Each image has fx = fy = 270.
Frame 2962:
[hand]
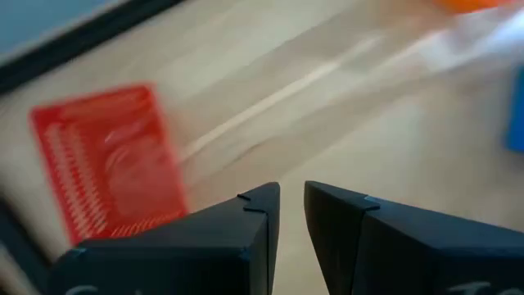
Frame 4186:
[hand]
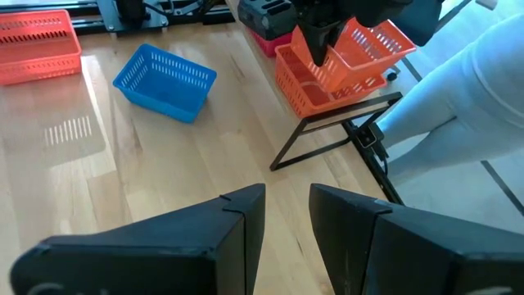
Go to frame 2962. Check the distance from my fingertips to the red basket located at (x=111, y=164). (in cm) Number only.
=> 26.1
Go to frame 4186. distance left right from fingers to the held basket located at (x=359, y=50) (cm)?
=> 14.0 to the right
